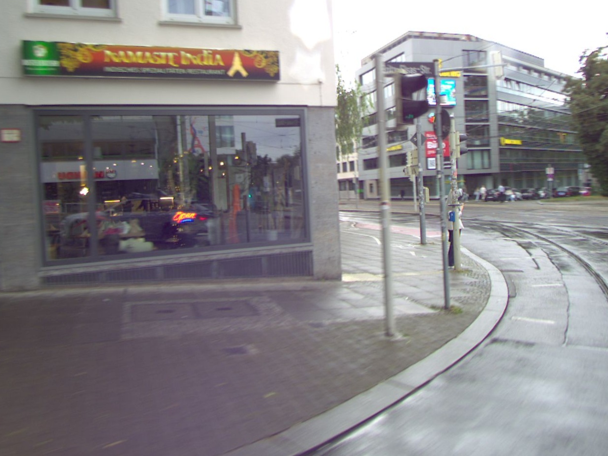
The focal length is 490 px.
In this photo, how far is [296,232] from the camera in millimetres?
9248

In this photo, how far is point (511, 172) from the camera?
2733 inches

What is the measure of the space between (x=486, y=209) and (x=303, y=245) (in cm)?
2929

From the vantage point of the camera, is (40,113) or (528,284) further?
(528,284)

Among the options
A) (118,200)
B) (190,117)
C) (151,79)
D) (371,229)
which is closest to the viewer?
(151,79)

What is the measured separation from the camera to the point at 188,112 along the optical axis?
8.04 metres

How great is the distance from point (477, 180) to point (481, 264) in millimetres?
58720

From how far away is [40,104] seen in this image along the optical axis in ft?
23.7

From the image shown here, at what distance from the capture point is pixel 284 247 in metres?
8.74

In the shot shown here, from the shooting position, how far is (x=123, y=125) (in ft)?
29.0

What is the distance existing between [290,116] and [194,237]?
125 inches

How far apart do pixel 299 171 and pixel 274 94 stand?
1.50 meters

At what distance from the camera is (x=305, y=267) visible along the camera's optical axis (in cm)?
896

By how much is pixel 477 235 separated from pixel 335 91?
38.3 feet

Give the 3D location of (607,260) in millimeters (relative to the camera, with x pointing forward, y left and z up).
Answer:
(11395, -6947, -716)

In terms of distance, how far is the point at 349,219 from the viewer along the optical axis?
3084 cm

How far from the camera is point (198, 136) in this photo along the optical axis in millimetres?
11378

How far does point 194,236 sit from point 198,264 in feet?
1.60

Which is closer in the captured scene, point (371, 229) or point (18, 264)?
point (18, 264)

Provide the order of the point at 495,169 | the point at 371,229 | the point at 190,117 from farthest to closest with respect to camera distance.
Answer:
the point at 495,169
the point at 371,229
the point at 190,117

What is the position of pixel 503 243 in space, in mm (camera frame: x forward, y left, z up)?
(16010, -6447, -477)

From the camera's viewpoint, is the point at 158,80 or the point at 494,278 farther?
the point at 494,278

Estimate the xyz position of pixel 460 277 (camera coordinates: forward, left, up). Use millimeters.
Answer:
(10062, -3174, -966)
